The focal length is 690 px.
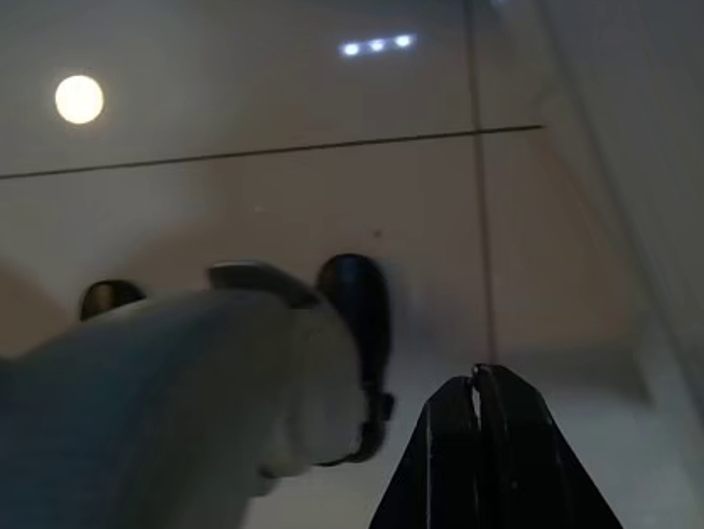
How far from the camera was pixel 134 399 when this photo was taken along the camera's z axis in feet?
0.49

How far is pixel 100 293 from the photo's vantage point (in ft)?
2.28

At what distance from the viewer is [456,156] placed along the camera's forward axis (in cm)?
63.5

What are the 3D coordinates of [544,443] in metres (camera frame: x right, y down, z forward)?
(0.023, 0.022, 0.080)

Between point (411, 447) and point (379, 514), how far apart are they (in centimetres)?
1.1

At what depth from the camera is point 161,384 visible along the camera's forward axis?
160 mm

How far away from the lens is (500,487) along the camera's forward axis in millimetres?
76

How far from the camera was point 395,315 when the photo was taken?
0.66m

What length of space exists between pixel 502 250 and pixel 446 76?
17.0 centimetres

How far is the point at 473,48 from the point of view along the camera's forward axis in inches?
24.58

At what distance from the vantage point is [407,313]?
656mm

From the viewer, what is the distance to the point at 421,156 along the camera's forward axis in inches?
25.31

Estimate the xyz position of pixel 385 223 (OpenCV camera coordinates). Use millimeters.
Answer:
(33, -39, 655)

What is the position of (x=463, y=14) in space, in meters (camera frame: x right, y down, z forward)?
(0.103, -0.229, 0.624)
